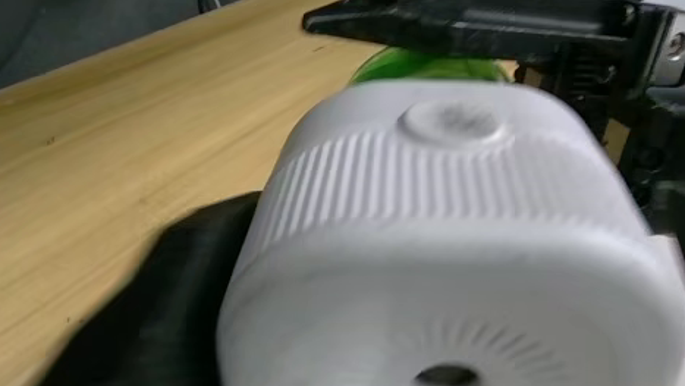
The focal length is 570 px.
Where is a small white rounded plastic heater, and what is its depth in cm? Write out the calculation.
Pixel: (455, 316)
Endpoints: (229, 289), (682, 289)
Apparent span = 682 - 229 = 453 px
True span ~ 5.2 cm
Distance from the camera = focal length * true span / apparent span = 570 * 5.2 / 453 = 6.5 cm
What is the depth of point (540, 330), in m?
0.07
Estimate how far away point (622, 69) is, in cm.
13.6
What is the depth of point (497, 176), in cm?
6.9
